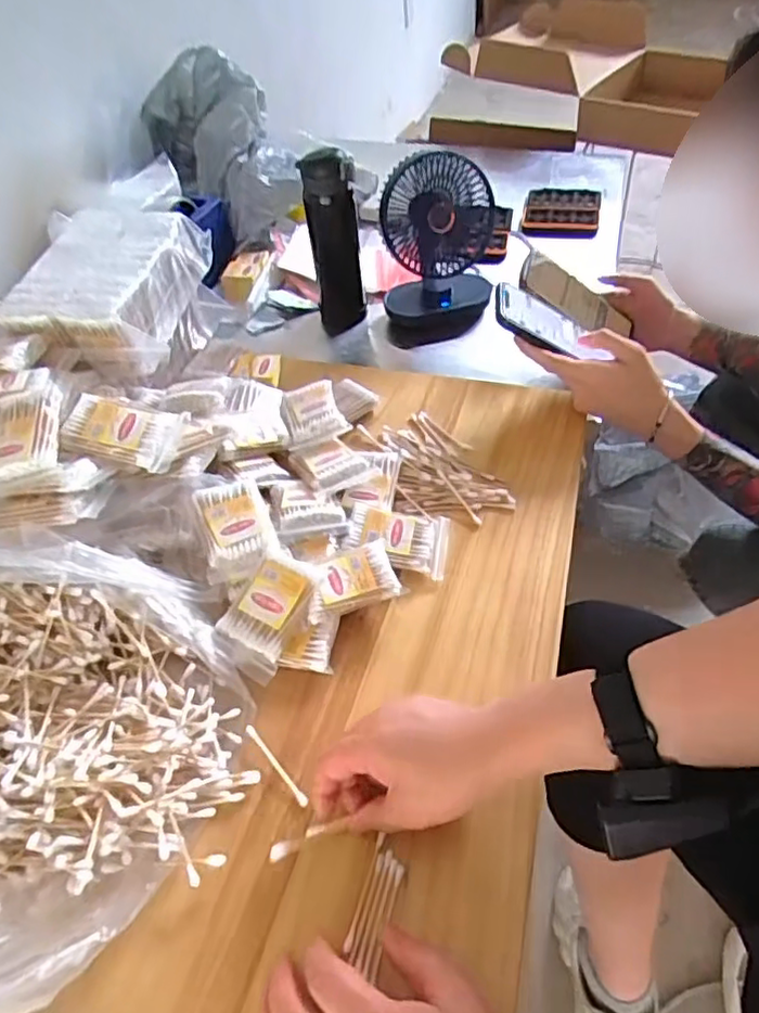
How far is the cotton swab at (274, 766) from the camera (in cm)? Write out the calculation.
Edges: (246, 727), (307, 806)
True size: about 7.0 cm
Apparent size = sqrt((307 - 246)^2 + (806 - 727)^2) = 100 px
Focal length: about 680 px
Depth = focal length * true size / apparent size = 680 * 7.0 / 100 = 47.6 cm
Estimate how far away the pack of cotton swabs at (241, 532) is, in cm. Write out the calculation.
Edges: (225, 483), (247, 578)
True size: about 8.3 cm
Apparent size = sqrt((247 - 225)^2 + (578 - 483)^2) = 98 px
Depth = focal length * true size / apparent size = 680 * 8.3 / 98 = 57.6 cm
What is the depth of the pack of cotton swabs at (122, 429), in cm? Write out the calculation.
Edges: (62, 424), (176, 456)
True size: about 9.7 cm
Apparent size = sqrt((176 - 62)^2 + (456 - 424)^2) = 118 px
Depth = focal length * true size / apparent size = 680 * 9.7 / 118 = 55.9 cm
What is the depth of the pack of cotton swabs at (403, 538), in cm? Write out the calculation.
Edges: (345, 535), (447, 551)
True size: about 9.1 cm
Apparent size = sqrt((447 - 345)^2 + (551 - 535)^2) = 103 px
Depth = focal length * true size / apparent size = 680 * 9.1 / 103 = 60.1 cm
